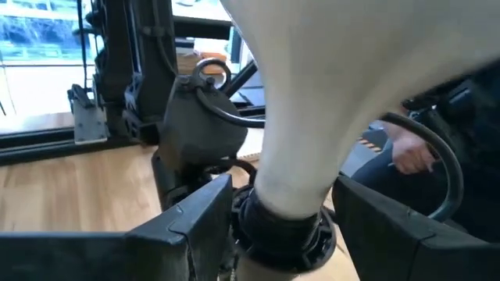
> For alignment with the dark socket at (282, 233), how should the TCP move across and up or down in its own frame (centimetres)? Return JSON. Positive means right and down.
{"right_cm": 0.2, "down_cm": 1.2}
